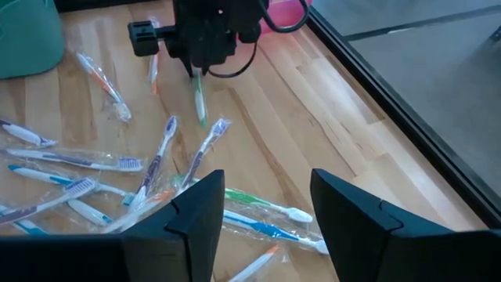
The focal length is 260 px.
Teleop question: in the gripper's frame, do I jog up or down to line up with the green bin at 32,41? It's up.
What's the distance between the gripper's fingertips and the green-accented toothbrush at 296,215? Something like 22.2 centimeters.
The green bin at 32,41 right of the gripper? No
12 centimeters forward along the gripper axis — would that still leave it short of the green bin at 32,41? Yes
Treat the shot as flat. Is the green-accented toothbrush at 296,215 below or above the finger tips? The green-accented toothbrush at 296,215 appears below the finger tips in the shot.
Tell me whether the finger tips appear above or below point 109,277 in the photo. The finger tips appear above point 109,277 in the photo.
